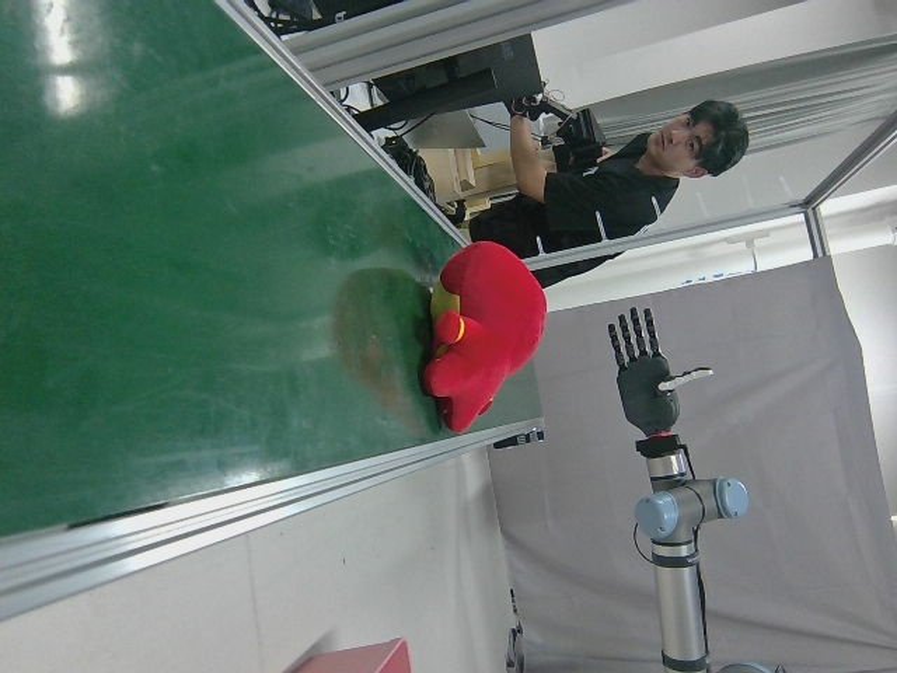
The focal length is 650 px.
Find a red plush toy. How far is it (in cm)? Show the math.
Location: (487, 307)
Endpoints: (432, 298), (516, 370)
Apparent size = √((516 − 432)² + (370 − 298)²) = 111 px
True size ≈ 11.2 cm
Depth = focal length × true size ÷ apparent size = 650 × 11.2 ÷ 111 = 65.6 cm
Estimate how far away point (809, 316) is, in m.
1.564
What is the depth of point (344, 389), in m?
0.404
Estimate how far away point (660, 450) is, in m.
1.279
